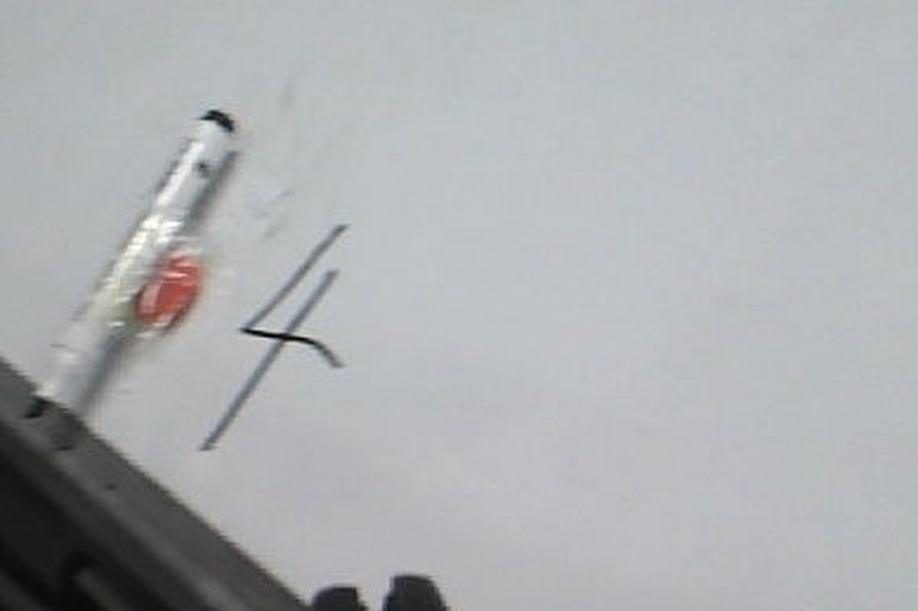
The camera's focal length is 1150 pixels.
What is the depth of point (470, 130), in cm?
38.3
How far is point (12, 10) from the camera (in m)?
0.587
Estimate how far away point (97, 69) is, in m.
0.519
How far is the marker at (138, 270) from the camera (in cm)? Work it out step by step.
Actual span ≈ 12.3 cm
Edge pixels: (54, 405), (232, 121)
Span in the image = √((232 - 54)² + (405 - 121)²) = 335 px
Distance from the camera = focal length × actual span / span in the image = 1150 × 12.3 / 335 = 42.2 cm
